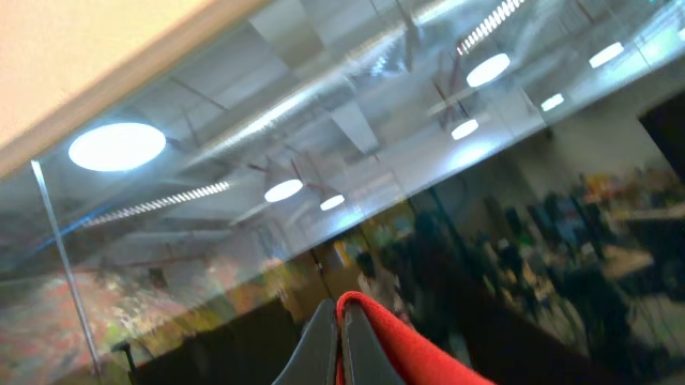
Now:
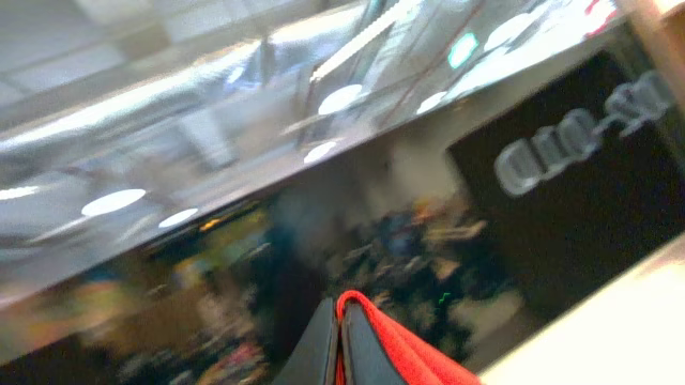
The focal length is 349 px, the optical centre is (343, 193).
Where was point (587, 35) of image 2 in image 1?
out of view
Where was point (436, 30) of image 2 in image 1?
out of view
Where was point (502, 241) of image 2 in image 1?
out of view
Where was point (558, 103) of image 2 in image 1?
out of view
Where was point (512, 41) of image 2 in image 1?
out of view
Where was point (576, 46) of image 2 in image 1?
out of view
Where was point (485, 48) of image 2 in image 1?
out of view
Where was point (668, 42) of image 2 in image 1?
out of view
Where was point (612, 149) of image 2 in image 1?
out of view
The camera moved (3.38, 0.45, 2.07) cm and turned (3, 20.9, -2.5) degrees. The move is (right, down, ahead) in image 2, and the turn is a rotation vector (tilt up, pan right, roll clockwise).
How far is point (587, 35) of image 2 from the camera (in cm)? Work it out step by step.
Same point in image 1: out of view, so can't triangulate
Depth: about 70.3 cm
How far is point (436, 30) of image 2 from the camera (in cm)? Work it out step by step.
Same point in image 1: out of view, so can't triangulate
Depth: about 65.6 cm
